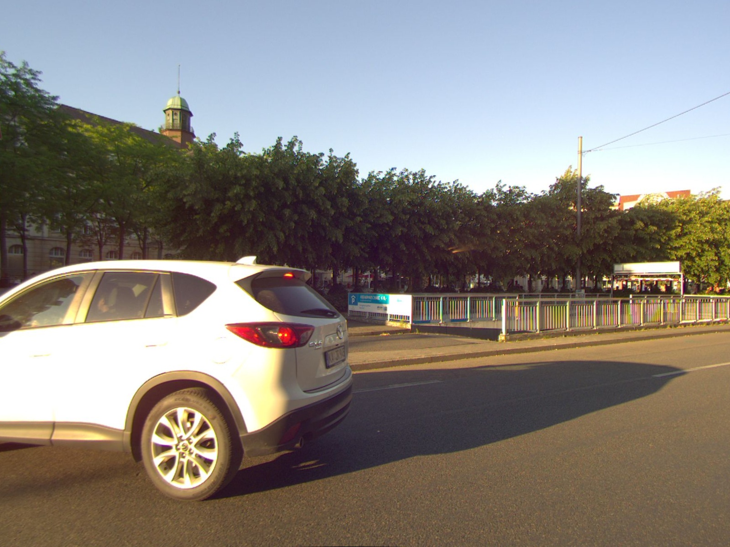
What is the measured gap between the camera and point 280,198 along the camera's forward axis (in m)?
18.6

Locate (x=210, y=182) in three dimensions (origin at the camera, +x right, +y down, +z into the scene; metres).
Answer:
(-6.08, -3.43, 17.49)

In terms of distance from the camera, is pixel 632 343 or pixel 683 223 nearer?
pixel 632 343

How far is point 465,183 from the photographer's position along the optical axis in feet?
89.8

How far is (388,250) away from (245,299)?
21352 millimetres

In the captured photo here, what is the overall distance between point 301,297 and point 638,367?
759cm

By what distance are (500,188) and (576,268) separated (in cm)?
705

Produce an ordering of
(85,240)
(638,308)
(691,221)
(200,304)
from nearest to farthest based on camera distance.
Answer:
(200,304)
(638,308)
(691,221)
(85,240)

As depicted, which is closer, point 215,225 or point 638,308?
point 638,308

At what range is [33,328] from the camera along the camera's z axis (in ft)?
11.2

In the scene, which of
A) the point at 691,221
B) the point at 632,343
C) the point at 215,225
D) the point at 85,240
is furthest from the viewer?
the point at 85,240

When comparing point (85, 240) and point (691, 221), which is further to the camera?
point (85, 240)

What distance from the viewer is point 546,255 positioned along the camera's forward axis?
28.7m

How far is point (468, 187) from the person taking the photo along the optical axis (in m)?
26.9

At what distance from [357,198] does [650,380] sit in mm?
17189

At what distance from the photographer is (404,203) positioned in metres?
24.4

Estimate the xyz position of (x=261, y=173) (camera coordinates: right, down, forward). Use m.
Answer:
(-4.31, -3.96, 18.51)

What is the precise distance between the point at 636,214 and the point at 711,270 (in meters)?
7.40

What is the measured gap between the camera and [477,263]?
30934mm

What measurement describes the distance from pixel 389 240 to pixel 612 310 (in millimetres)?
11766

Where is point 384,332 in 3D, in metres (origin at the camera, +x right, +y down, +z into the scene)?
(0.62, 1.79, 14.27)

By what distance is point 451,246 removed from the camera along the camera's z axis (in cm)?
2538

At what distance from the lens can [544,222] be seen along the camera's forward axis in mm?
29362
